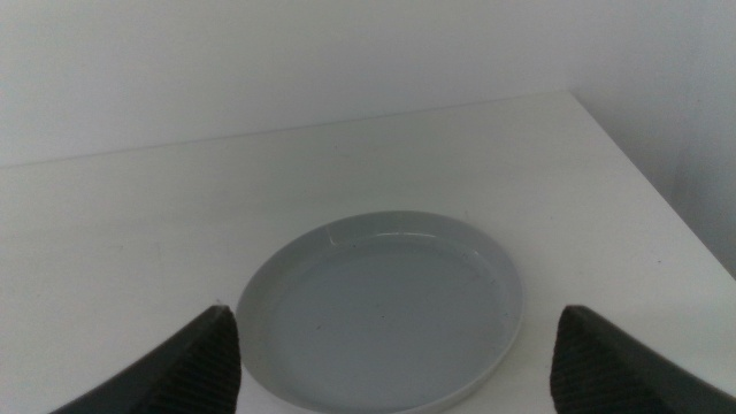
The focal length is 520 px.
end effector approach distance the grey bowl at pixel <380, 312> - 197 mm
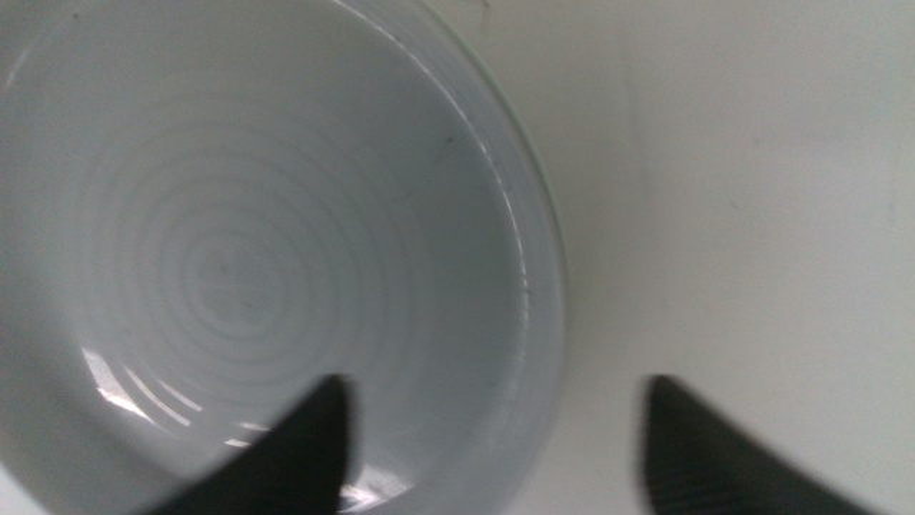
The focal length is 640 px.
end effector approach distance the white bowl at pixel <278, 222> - 69 mm
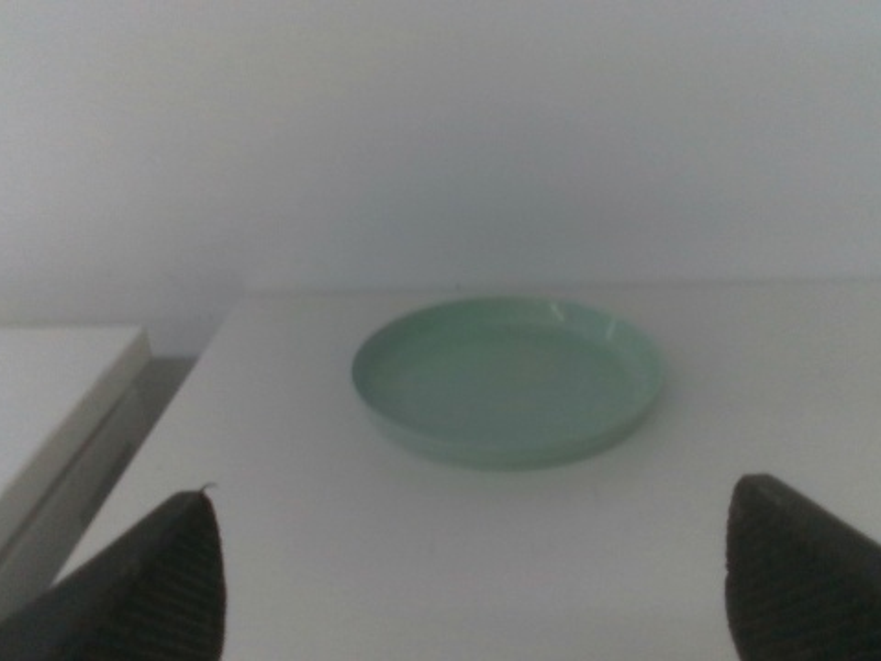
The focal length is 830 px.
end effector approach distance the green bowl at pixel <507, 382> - 363 mm
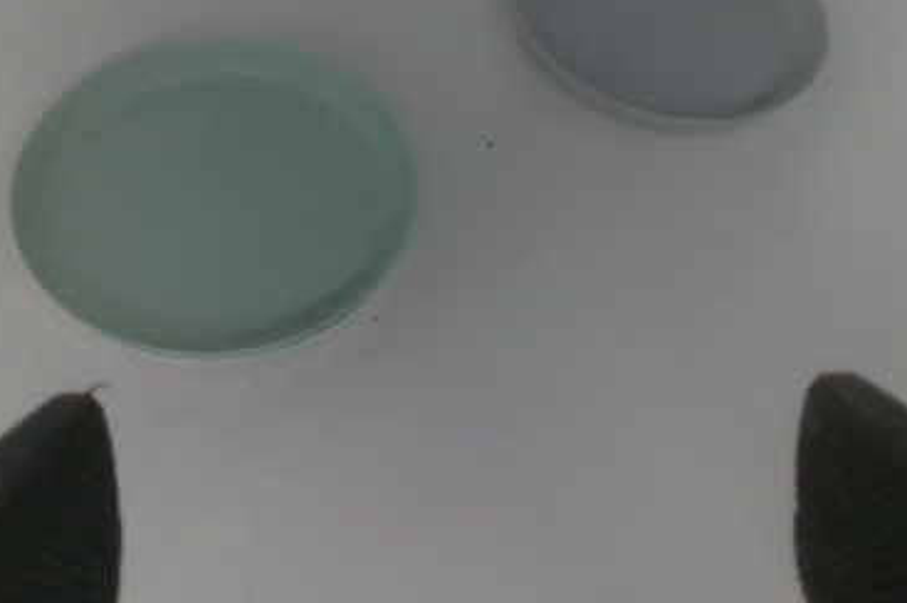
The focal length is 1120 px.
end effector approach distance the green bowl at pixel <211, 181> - 407 mm
